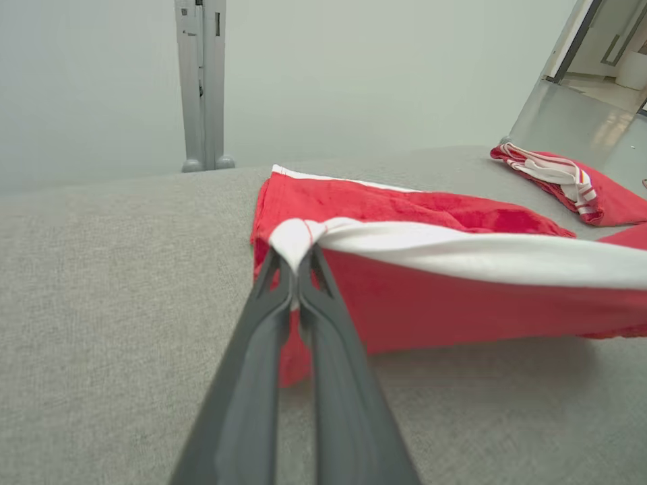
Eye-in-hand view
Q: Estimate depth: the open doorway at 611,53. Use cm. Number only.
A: 393.7
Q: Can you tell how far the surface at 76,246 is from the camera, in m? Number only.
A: 0.234
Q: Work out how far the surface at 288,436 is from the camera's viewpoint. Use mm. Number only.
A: 170
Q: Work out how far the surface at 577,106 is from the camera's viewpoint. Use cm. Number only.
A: 317.5
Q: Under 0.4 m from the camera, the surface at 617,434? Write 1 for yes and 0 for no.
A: 1
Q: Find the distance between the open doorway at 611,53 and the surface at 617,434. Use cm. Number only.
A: 536.1
